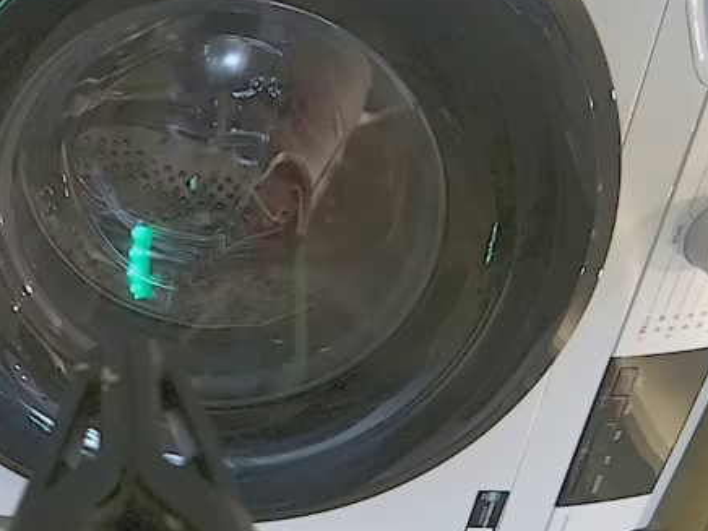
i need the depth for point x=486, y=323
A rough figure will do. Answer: approx. 56 centimeters
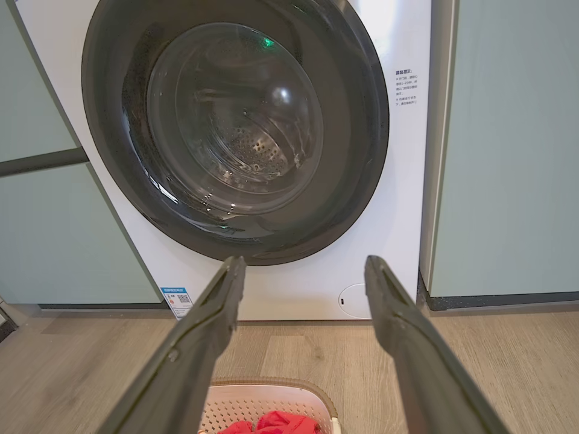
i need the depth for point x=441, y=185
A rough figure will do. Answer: approx. 51 centimeters
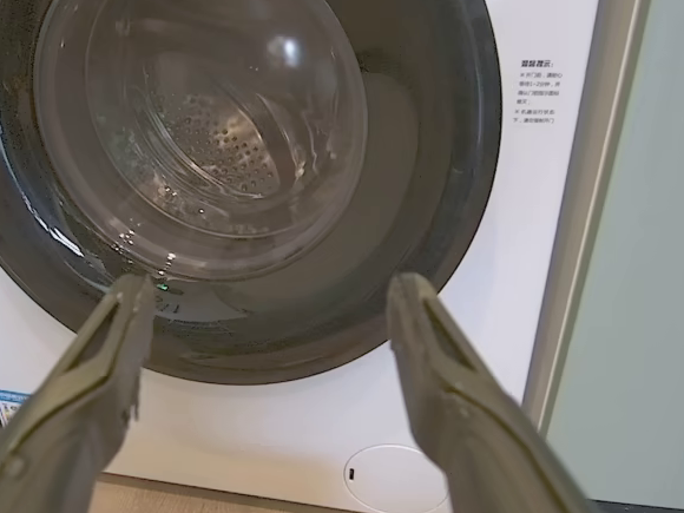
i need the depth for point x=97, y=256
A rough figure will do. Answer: approx. 55 centimeters
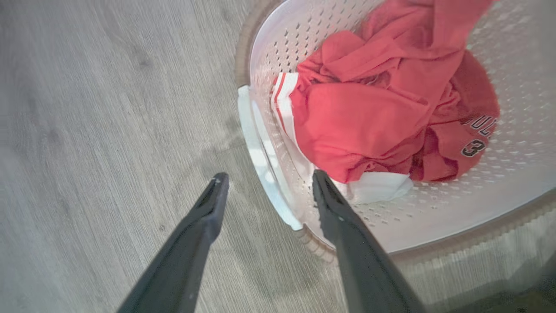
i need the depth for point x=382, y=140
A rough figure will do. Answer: approx. 24 centimeters
